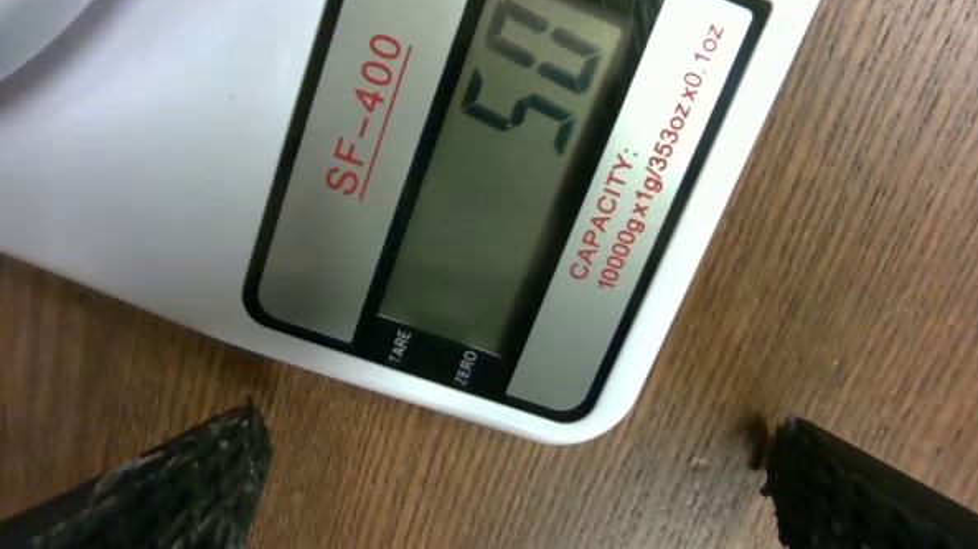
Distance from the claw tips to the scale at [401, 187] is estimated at 2.0 in.
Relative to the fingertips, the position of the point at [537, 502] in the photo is lower.
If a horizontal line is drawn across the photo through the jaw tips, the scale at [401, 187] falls above it.
